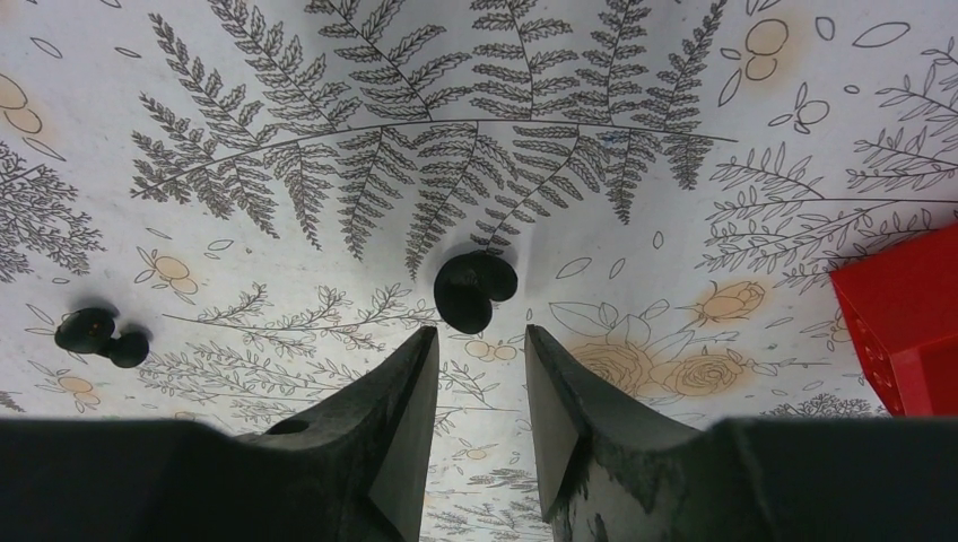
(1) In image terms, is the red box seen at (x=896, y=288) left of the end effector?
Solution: no
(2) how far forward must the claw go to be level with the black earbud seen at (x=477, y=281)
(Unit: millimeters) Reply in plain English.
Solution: The black earbud seen at (x=477, y=281) lies ahead of the gripper tips, along the gripper axis, by 13 mm.
